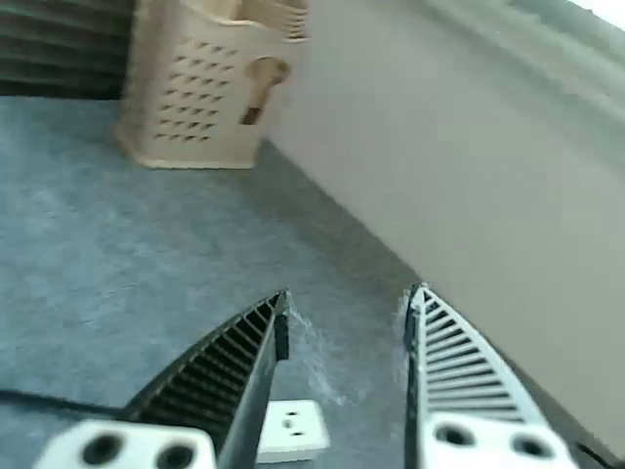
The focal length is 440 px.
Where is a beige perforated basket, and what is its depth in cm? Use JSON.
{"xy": [204, 84], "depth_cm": 39.9}
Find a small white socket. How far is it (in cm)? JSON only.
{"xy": [289, 430], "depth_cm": 25.9}
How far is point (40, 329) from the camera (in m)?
0.26
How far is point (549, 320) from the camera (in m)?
0.43
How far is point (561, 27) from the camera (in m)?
0.35
